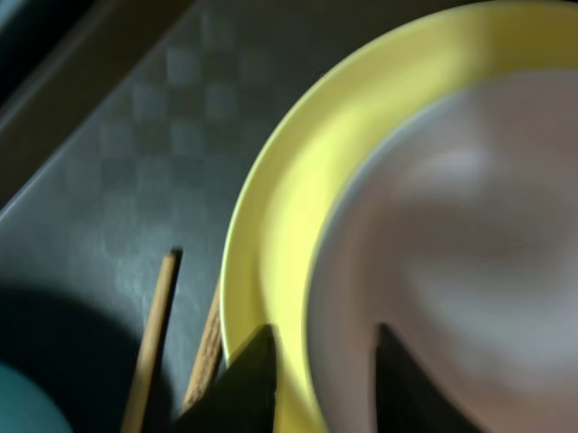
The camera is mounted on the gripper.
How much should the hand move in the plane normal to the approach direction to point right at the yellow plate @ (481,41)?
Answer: Right by 1.9 inches / up by 2.8 inches.
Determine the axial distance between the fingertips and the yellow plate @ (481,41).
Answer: 2.1 inches.
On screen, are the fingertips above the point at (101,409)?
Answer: Yes.
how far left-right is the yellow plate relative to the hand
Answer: Right by 1.9 inches.
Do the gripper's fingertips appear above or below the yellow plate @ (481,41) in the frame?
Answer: Below.
